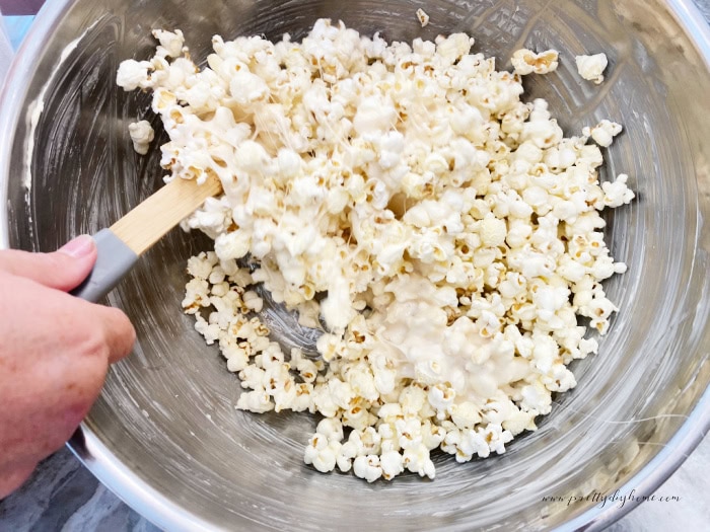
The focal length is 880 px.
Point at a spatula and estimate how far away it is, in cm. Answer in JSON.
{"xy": [142, 232], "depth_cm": 46.2}
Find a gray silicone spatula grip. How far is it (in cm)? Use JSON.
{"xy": [107, 267], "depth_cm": 43.6}
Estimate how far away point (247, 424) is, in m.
0.537
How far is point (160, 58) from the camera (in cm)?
50.2
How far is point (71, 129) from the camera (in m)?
0.484
